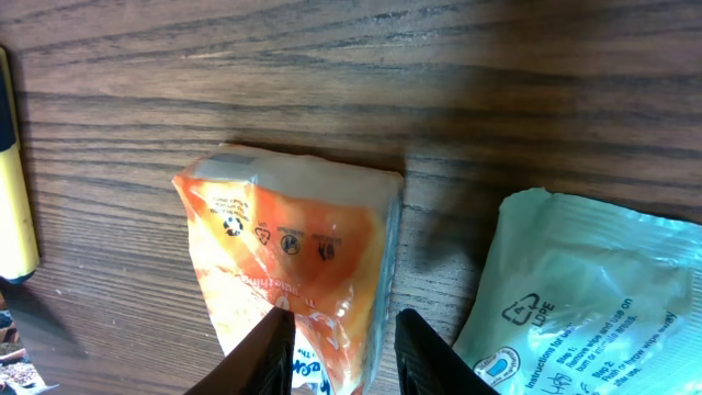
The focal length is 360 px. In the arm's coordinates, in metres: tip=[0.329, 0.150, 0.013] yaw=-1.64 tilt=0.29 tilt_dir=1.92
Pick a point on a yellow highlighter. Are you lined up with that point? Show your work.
Yellow highlighter: pixel (18, 239)
Spot straight below the gripper: (347, 326)
Gap right in the picture ≈ -0.146 m
Gap up in the picture ≈ -0.013 m, after correcting for the viewing angle (in raw pixels, the point is above the landing spot)
Picture right, in the arm's axes = (cos(yaw), sin(yaw)) = (cos(-1.64), sin(-1.64)) = (-0.069, -0.998)
Picture up, in the arm's axes = (-sin(yaw), cos(yaw)) = (0.998, -0.069)
Move = gap right × picture right + gap up × picture up = -0.146 × (-0.069, -0.998) + (-0.013) × (0.998, -0.069) = (-0.003, 0.147) m
Goal = tip + move = (0.329, 0.150) + (-0.003, 0.147) = (0.326, 0.297) m
Distance to move = √((-0.003)² + 0.147²) = 0.147 m
Lined up (within 0.02 m)? 0.147 ≥ 0.02, so no
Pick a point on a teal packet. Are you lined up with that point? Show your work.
Teal packet: pixel (584, 325)
Spot straight below the gripper: (347, 326)
Gap right in the picture ≈ 0.052 m
Gap up in the picture ≈ 0.017 m
Picture right, in the arm's axes = (cos(yaw), sin(yaw)) = (cos(-1.64), sin(-1.64)) = (-0.069, -0.998)
Picture up, in the arm's axes = (-sin(yaw), cos(yaw)) = (0.998, -0.069)
Move = gap right × picture right + gap up × picture up = 0.052 × (-0.069, -0.998) + 0.017 × (0.998, -0.069) = (0.013, -0.053) m
Goal = tip + move = (0.329, 0.150) + (0.013, -0.053) = (0.342, 0.097) m
Distance to move = √(0.013² + (-0.053)²) = 0.055 m
Lined up (within 0.02 m)? 0.055 ≥ 0.02, so no
